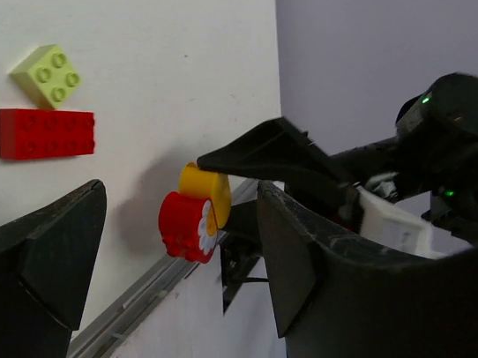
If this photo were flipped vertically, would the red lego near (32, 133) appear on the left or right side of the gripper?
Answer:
left
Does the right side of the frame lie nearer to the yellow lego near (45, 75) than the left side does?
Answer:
no
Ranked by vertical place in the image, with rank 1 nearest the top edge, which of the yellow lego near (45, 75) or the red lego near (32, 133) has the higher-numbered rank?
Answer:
the red lego
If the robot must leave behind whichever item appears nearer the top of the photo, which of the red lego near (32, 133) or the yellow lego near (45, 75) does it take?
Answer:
the red lego
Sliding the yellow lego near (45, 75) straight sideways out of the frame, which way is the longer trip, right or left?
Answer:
right
